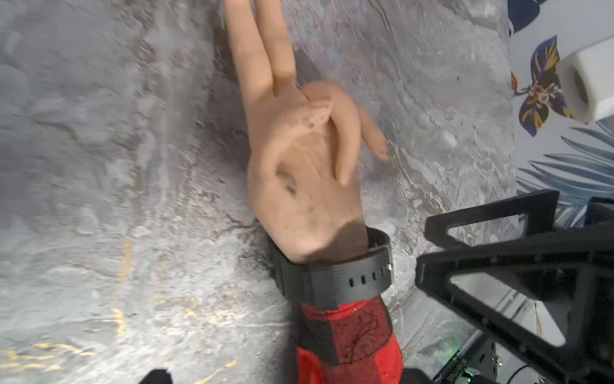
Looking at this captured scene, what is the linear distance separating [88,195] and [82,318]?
55 millimetres

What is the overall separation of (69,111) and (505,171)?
531mm

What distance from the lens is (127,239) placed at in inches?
6.44

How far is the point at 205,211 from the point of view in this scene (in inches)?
7.55

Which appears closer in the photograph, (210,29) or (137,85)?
(137,85)

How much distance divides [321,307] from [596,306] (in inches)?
4.68

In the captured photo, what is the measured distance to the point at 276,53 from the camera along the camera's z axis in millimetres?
182

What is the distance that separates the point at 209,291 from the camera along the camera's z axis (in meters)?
0.194

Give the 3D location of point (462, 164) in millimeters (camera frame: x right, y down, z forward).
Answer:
(184, -31, 411)

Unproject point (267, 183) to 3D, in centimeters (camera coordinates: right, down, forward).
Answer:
(-2.1, -0.4, 16.7)

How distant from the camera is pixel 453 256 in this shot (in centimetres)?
16.1

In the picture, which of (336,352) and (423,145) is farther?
(423,145)

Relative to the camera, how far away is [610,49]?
0.156 metres

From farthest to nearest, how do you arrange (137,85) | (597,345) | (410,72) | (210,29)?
(410,72), (210,29), (137,85), (597,345)

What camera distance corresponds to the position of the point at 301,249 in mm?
184

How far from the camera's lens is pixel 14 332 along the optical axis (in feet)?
0.439

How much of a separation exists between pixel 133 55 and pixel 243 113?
0.067 metres

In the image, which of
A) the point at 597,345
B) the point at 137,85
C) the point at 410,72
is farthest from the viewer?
the point at 410,72

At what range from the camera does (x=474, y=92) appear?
43.0 centimetres

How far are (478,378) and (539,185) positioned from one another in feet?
1.103

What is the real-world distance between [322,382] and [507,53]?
0.499m

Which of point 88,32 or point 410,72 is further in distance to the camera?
point 410,72

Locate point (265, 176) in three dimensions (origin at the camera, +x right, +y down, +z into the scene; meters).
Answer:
(-0.022, -0.007, 0.166)
